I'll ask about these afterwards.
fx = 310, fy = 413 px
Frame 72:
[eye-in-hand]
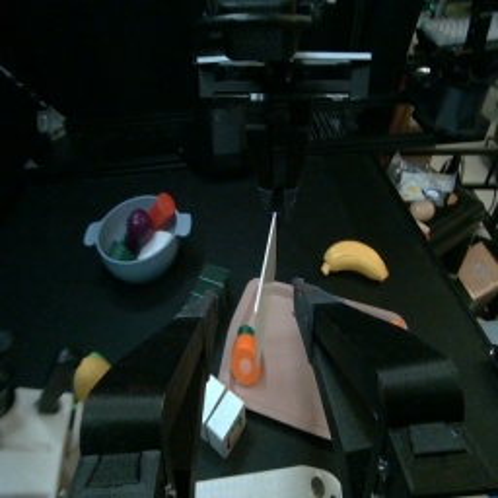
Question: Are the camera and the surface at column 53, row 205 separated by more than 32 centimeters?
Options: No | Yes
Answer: Yes

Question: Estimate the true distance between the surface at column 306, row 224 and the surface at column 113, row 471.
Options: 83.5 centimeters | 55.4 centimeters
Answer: 55.4 centimeters

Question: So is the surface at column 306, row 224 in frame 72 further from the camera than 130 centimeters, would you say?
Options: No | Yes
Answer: No

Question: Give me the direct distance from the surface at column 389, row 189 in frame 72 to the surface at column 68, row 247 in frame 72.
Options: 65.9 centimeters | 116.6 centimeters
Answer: 65.9 centimeters

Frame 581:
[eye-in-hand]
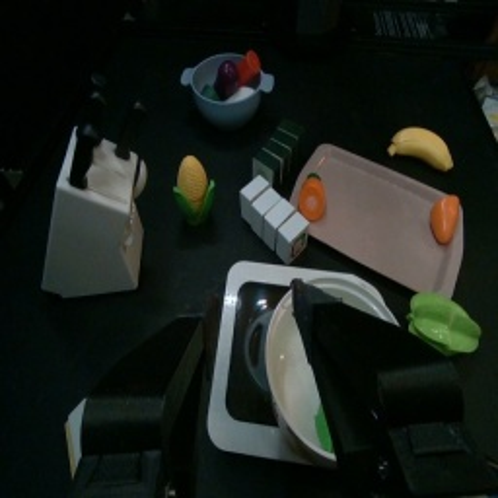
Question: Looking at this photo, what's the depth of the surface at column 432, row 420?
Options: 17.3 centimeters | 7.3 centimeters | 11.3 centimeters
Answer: 7.3 centimeters

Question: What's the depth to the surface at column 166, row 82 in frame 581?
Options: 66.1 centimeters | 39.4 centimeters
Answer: 66.1 centimeters

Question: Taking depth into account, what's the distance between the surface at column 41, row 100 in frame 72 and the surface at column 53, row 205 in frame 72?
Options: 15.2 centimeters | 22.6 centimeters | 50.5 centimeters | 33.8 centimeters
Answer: 33.8 centimeters

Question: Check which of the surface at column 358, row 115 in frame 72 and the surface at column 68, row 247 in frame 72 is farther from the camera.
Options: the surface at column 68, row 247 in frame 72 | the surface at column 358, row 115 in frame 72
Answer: the surface at column 358, row 115 in frame 72

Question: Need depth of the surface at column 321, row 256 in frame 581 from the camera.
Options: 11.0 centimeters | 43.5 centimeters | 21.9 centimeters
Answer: 43.5 centimeters

